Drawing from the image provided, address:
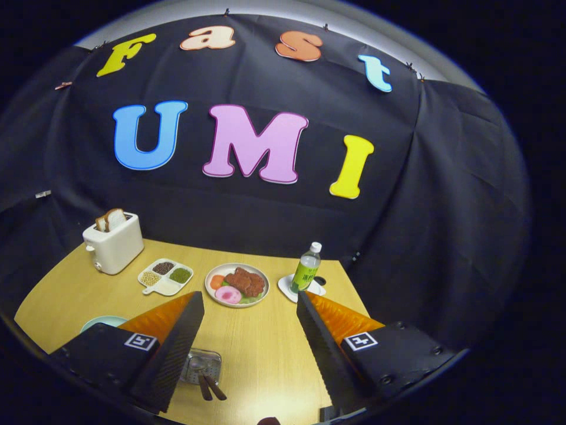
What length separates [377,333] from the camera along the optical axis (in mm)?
69

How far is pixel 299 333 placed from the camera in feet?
1.358

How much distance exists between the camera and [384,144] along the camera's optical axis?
2.275 ft

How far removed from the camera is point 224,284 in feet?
1.791

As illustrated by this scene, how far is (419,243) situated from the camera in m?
0.744

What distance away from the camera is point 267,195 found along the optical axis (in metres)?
0.702

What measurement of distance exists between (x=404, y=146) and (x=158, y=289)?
3.777 feet

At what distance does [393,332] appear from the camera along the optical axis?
66 mm

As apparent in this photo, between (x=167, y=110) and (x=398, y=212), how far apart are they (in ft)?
3.552

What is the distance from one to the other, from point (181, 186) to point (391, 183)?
881 millimetres

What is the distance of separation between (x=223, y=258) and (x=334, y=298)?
45.1 centimetres

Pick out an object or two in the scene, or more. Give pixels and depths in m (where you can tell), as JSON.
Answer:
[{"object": "white toaster", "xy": [114, 243], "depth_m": 0.423}, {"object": "wire cutlery holder", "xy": [200, 361]}, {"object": "pale blue plate", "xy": [114, 320], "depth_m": 0.260}, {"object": "wooden table", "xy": [261, 354], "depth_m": 0.328}, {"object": "green-labelled bottle", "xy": [306, 268], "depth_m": 0.510}]

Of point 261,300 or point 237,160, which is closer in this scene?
point 261,300

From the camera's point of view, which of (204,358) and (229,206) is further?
(229,206)

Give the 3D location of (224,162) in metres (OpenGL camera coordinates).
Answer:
(-0.194, 0.196, -0.615)

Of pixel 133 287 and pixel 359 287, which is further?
pixel 359 287

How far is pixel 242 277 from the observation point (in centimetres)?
57.4

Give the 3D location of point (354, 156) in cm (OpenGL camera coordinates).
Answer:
(28.6, 24.9, -69.6)
